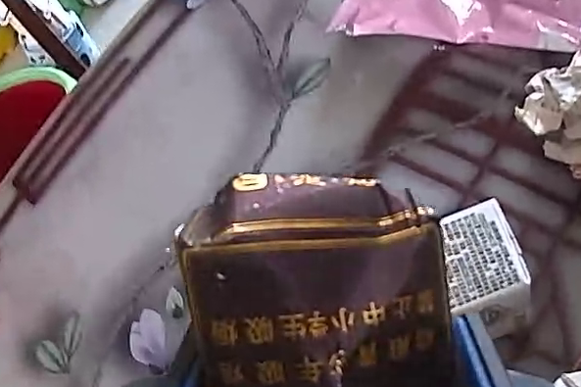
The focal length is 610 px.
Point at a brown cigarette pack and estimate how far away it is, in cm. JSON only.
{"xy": [328, 334], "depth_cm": 9.6}
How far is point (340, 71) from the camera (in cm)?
34.5
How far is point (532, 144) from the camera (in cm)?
28.6
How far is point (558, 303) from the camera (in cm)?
24.6
